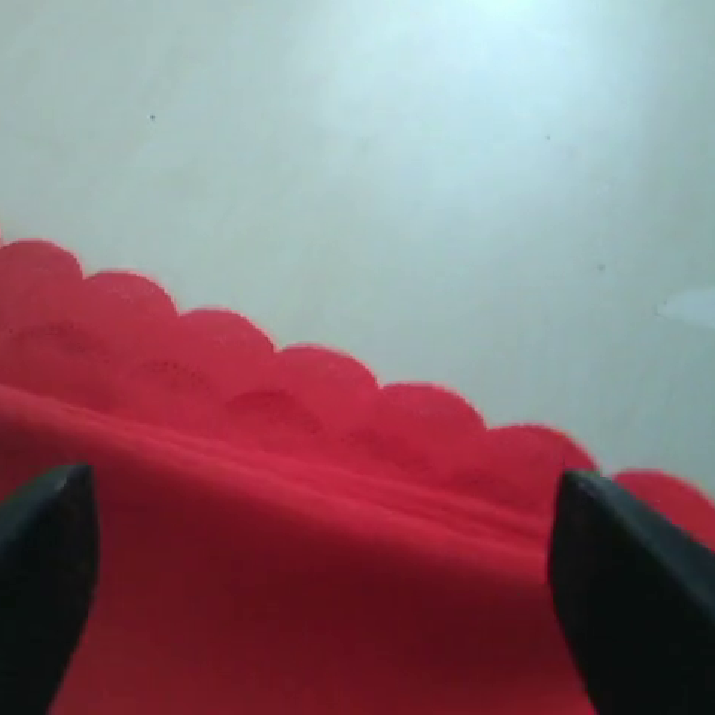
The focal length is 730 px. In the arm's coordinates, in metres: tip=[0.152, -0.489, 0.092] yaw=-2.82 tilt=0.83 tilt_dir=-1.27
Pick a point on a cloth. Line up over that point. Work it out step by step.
Cloth: pixel (297, 598)
Going straight down, the gripper lands at: (320, 598)
Offset right in the image ≈ -0.007 m
Offset up in the image ≈ 0.000 m
Image right, in the arm's axes = (cos(yaw), sin(yaw)) = (cos(-2.82), sin(-2.82)) = (-0.949, -0.316)
Image up, in the arm's axes = (-sin(yaw), cos(yaw)) = (0.316, -0.949)
Move = offset right * image right + offset up * image up = -0.007 * (-0.949, -0.316) + 0.000 * (0.316, -0.949) = (0.007, 0.002) m
Target = tip + move = (0.152, -0.489) + (0.007, 0.002) = (0.159, -0.487) m
Length of the move = sqrt(0.007^2 + 0.002^2) = 0.007 m
Lined up before moving (within 0.02 m)? 0.007 < 0.02, so yes
